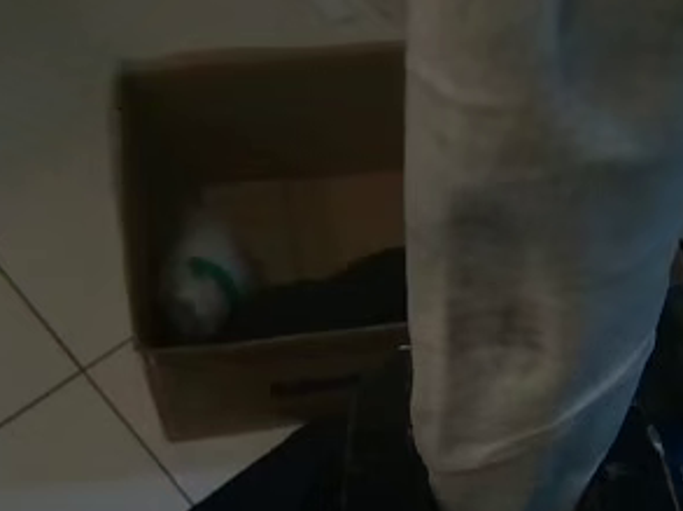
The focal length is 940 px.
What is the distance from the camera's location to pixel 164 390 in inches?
27.76

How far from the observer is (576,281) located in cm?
5.9

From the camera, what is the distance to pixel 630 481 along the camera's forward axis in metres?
0.071

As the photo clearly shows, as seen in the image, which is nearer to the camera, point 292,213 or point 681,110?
point 681,110

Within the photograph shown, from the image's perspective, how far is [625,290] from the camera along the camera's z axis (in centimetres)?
6.0

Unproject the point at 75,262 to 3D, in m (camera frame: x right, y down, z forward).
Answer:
(-0.243, 0.008, 0.881)

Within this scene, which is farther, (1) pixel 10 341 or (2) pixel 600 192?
(1) pixel 10 341

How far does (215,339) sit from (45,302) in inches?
7.11

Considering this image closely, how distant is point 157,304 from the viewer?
0.772 metres

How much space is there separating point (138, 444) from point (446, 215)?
773 mm

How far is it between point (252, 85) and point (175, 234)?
14.6cm

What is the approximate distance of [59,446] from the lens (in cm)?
79.3

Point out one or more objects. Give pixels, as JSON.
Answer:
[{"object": "white broom handle", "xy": [551, 131]}]

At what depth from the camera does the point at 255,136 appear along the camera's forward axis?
0.862 m

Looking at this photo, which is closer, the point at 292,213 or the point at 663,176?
the point at 663,176

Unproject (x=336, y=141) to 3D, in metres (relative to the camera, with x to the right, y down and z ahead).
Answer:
(-0.002, -0.106, 0.884)

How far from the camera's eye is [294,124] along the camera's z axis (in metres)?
0.859

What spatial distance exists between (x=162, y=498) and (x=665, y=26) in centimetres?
76.3
